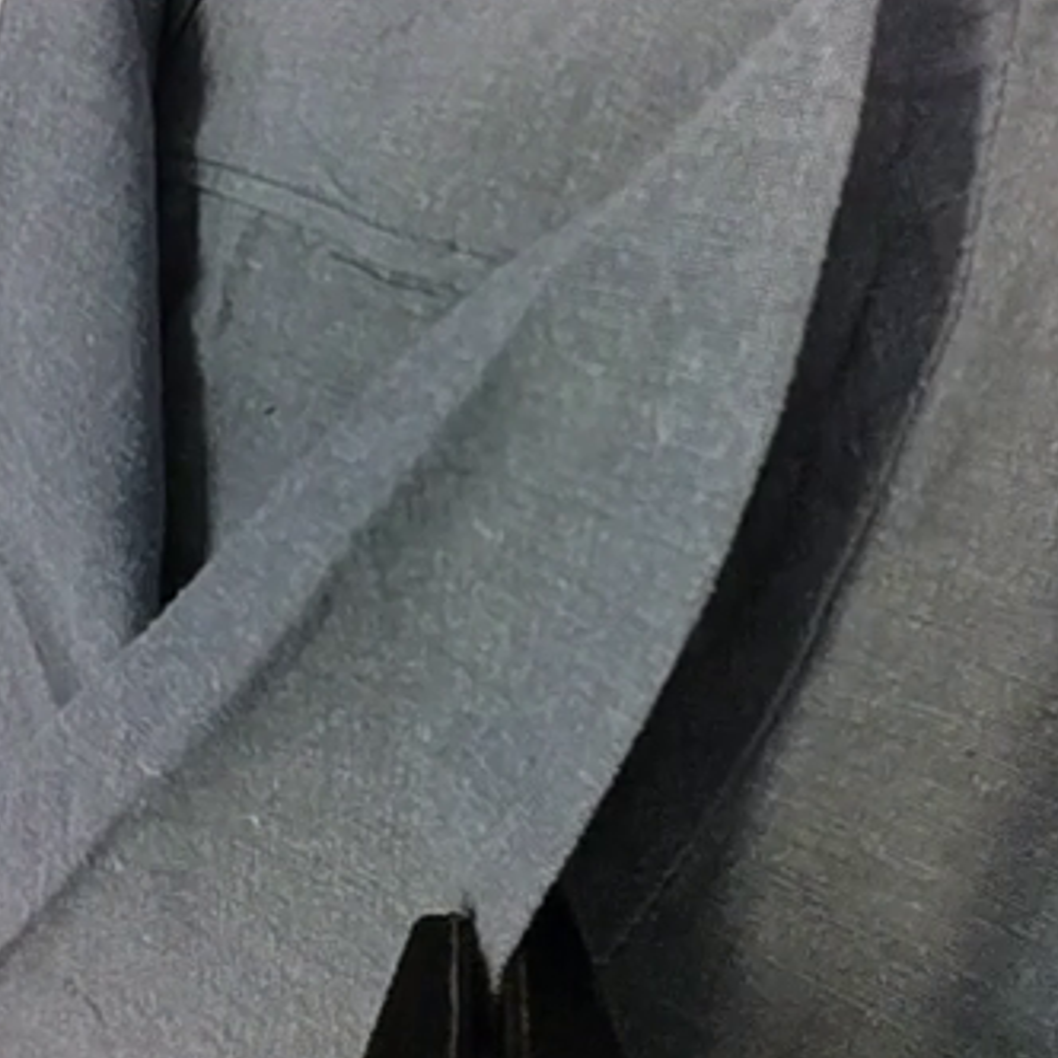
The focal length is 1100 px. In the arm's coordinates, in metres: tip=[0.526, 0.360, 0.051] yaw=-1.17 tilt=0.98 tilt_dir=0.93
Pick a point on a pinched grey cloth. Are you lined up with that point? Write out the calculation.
Pinched grey cloth: at (709, 266)
Going straight down, the gripper lands at: (596, 927)
Offset right in the picture: about 0.021 m
Offset up in the picture: about 0.073 m
Picture right, in the arm's axes = (cos(yaw), sin(yaw)) = (cos(-1.17), sin(-1.17)) = (0.390, -0.921)
Picture up, in the arm's axes = (-sin(yaw), cos(yaw)) = (0.921, 0.390)
Move = offset right * picture right + offset up * picture up = 0.021 * (0.390, -0.921) + 0.073 * (0.921, 0.390) = (0.075, 0.009) m
Goal = tip + move = (0.526, 0.360) + (0.075, 0.009) = (0.601, 0.369) m
Length of the move = sqrt(0.075^2 + 0.009^2) = 0.076 m
Lined up (within 0.02 m)? 0.076 >= 0.02, so no
